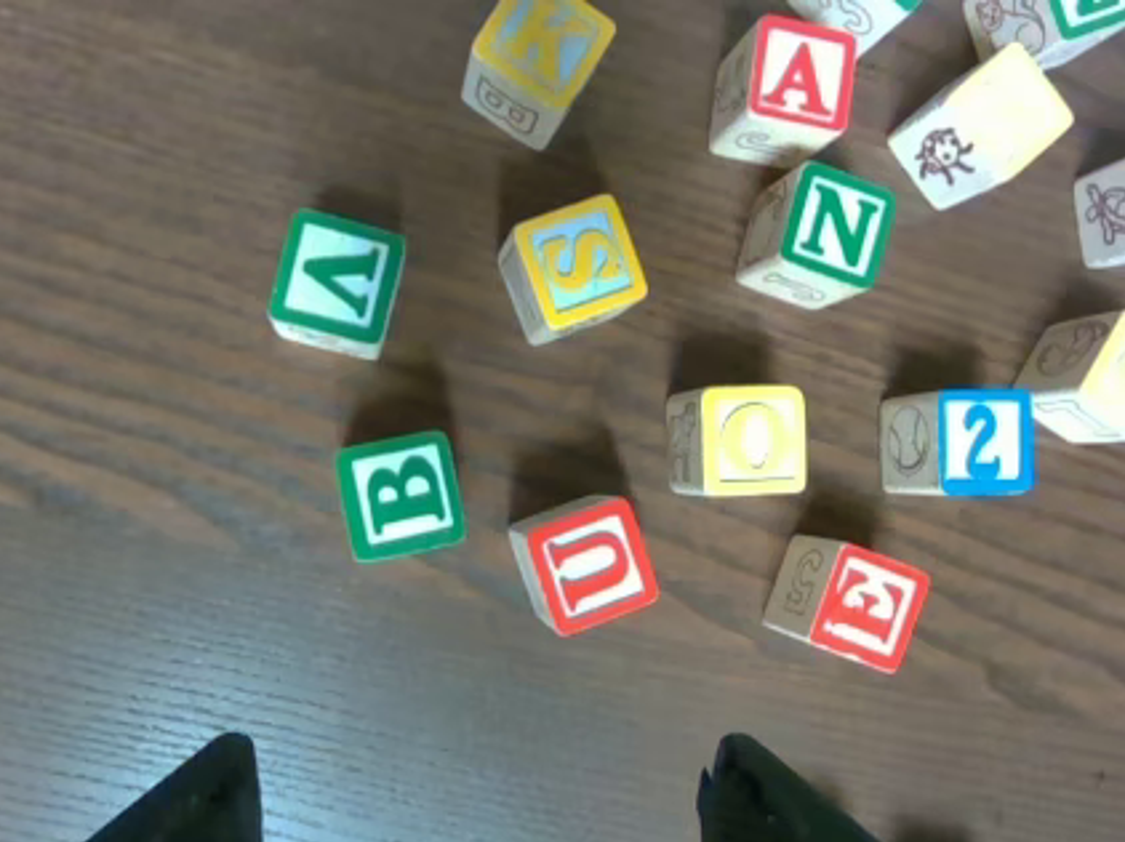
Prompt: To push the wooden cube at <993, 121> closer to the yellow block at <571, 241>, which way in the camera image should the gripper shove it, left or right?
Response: left

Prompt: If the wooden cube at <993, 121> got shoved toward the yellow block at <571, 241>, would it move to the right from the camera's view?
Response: no

